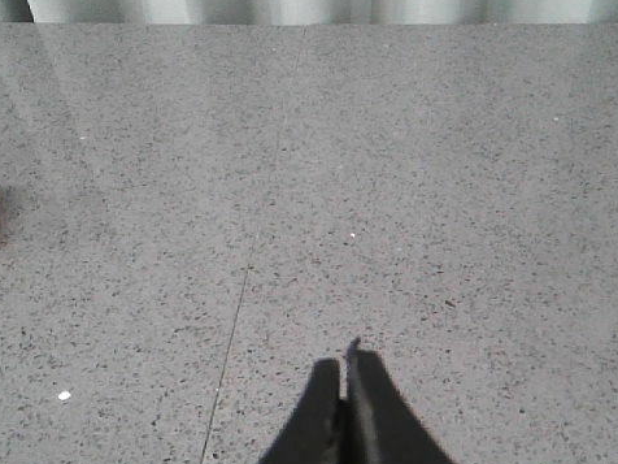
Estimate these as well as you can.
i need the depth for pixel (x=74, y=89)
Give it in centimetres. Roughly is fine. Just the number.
57
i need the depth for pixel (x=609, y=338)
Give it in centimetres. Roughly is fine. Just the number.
34
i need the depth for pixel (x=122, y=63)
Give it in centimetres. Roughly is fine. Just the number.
60
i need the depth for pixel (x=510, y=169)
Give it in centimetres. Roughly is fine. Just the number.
46
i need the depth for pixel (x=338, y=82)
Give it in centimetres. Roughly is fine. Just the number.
55
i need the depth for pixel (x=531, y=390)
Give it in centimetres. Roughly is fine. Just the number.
32
